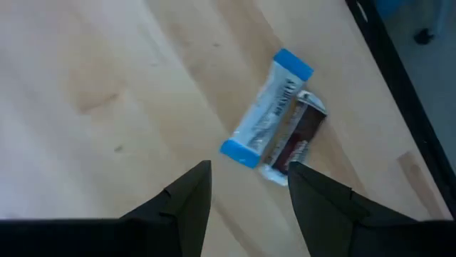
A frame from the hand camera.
Operator: Would the tool's pointing direction hit within 0.04 m of the blue candy located at x=265, y=118?
Robot: yes
Operator: Would the tool's pointing direction hit within 0.02 m of the brown candy located at x=296, y=138?
Robot: no
Operator: What's the range from the camera to the brown candy located at x=296, y=138?
Robot: Around 0.191 m.
Operator: How far in the gripper's pointing direction does the blue candy located at x=265, y=118 lie beyond the fingertips?
Robot: Roughly 0.081 m.
